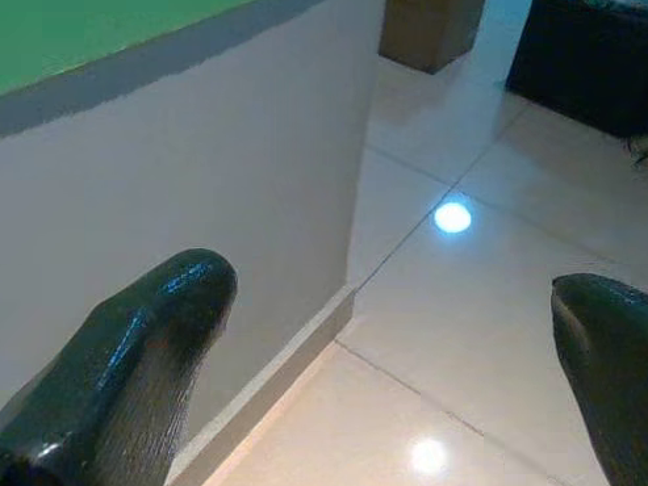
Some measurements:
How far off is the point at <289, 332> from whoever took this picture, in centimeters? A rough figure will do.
81 centimeters
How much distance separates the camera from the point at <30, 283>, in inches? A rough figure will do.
14 inches
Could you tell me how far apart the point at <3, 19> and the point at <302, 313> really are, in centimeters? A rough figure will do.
61 centimeters
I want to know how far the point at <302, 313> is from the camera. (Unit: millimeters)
812 millimeters
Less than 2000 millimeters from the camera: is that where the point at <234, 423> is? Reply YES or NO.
YES
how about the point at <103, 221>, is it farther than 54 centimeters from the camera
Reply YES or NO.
NO
